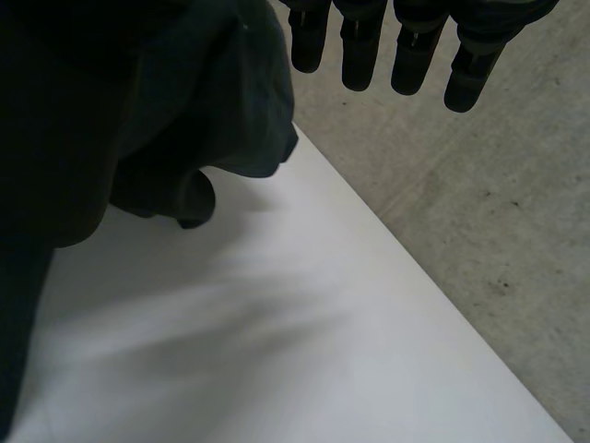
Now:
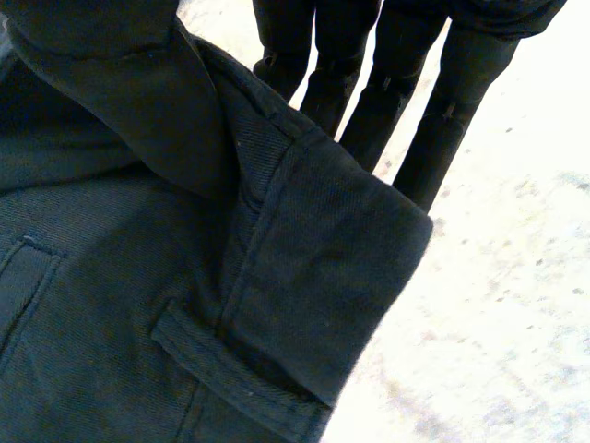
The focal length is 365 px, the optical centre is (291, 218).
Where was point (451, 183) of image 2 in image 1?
out of view
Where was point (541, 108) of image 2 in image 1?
out of view
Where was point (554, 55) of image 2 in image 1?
out of view
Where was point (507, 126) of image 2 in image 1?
out of view
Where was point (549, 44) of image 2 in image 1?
out of view
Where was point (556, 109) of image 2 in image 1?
out of view
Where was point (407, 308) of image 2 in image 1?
out of view
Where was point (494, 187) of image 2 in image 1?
out of view
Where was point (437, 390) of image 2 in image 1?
out of view
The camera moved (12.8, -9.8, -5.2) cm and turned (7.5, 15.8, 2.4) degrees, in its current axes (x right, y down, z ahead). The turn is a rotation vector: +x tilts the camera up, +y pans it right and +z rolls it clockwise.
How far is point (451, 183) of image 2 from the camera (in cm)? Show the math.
Match in image 1: out of view, so can't triangulate
Estimated depth ~ 57.4 cm
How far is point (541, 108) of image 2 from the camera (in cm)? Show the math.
Match in image 1: out of view, so can't triangulate
Estimated depth ~ 53.4 cm
